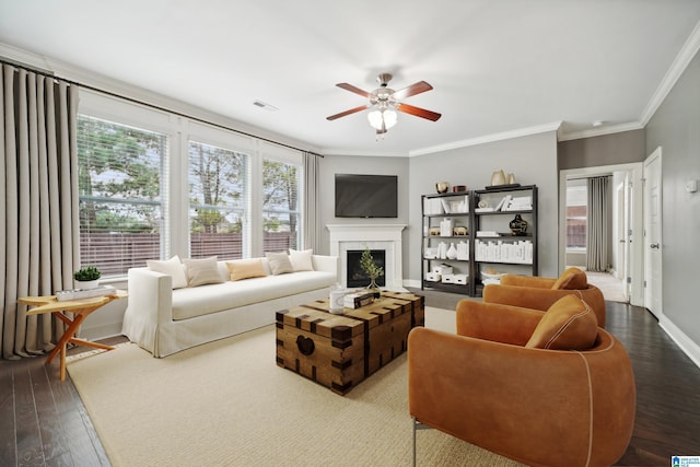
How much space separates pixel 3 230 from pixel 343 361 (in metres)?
2.91

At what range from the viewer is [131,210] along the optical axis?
132 inches

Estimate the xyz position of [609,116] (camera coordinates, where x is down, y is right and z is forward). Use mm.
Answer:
(-1529, 3394, 3990)

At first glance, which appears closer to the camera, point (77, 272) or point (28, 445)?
point (28, 445)

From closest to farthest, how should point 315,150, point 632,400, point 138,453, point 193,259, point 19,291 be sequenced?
point 632,400
point 138,453
point 19,291
point 193,259
point 315,150

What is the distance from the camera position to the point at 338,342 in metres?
1.98

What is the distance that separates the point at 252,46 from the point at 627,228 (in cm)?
559

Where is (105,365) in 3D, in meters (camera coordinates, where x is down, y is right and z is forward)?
(1.03, -1.90, 2.37)

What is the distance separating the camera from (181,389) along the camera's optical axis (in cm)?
204

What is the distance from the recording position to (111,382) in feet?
6.97

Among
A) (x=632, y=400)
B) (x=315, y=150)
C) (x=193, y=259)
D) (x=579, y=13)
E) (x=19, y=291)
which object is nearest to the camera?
(x=632, y=400)

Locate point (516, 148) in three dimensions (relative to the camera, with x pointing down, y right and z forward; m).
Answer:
(-1.31, 2.57, 4.70)

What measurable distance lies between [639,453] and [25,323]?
424 cm

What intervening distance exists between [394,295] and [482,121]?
2.89m

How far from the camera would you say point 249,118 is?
4.18 meters

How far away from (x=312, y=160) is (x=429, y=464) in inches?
189

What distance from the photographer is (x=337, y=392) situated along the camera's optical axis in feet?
6.49

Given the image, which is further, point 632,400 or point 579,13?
point 579,13

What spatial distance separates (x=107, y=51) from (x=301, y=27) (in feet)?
5.74

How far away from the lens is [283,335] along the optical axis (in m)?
2.34

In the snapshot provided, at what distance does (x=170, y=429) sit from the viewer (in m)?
1.62

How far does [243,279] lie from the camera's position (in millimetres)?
3773

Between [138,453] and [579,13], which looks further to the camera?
[579,13]
